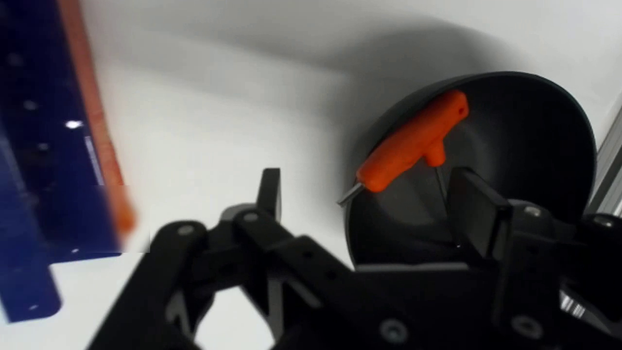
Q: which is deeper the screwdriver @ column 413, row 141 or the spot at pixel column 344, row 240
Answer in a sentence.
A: As for the screwdriver @ column 413, row 141 and the spot at pixel column 344, row 240, the farther away is the spot at pixel column 344, row 240.
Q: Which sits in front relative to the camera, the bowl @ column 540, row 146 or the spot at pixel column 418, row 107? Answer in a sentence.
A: Checking the bowl @ column 540, row 146 against the spot at pixel column 418, row 107, the one with less depth is the spot at pixel column 418, row 107.
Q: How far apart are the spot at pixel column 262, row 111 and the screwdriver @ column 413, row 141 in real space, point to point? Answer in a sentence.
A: The direct distance between the spot at pixel column 262, row 111 and the screwdriver @ column 413, row 141 works out to 10.9cm.
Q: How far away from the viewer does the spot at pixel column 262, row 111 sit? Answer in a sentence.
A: The spot at pixel column 262, row 111 is at a depth of 26.0cm.
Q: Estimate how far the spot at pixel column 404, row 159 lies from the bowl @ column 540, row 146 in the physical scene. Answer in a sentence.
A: The bowl @ column 540, row 146 and the spot at pixel column 404, row 159 are 12.0cm apart.
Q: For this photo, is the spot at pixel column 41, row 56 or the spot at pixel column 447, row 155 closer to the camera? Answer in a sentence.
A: Measured from the camera, the closer of the spot at pixel column 41, row 56 and the spot at pixel column 447, row 155 is the spot at pixel column 41, row 56.
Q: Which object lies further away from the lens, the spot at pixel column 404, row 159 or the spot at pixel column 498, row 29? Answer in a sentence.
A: Given the spot at pixel column 404, row 159 and the spot at pixel column 498, row 29, the farther one from the lens is the spot at pixel column 498, row 29.
